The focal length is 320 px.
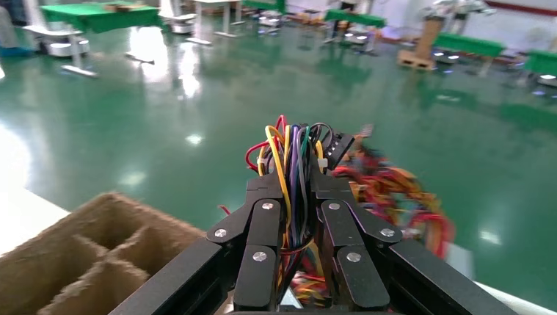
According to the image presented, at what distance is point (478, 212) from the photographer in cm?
239.5

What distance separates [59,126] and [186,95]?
1247 mm

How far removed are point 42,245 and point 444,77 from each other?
6132 millimetres

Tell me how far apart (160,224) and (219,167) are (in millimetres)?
1829

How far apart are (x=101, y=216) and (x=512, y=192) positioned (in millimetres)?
3107

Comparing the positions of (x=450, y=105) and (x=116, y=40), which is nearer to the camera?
(x=450, y=105)

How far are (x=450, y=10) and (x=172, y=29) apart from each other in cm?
537.8

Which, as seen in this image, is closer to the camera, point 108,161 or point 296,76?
point 108,161

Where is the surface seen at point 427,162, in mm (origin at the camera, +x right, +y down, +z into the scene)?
(1369, 48, 2953)

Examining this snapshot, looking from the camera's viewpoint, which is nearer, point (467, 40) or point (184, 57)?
point (184, 57)

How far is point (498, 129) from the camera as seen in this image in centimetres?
377.2

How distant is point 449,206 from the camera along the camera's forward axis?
243.4 cm

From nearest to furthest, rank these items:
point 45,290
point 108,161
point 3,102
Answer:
point 45,290, point 108,161, point 3,102

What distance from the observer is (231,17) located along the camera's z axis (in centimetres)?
729.5

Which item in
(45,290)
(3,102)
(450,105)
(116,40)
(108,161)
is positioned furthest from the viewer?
(116,40)

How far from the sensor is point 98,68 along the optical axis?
387.5cm

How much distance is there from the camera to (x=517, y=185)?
276.6 centimetres

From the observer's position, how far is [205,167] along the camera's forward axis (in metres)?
2.335

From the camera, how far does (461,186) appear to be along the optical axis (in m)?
2.677

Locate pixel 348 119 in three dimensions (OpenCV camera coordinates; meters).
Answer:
(0.757, -0.411, 3.468)

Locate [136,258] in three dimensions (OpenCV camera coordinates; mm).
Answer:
(-239, 170, 534)

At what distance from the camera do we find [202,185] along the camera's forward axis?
2163 millimetres

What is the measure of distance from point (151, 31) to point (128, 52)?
1.501 m
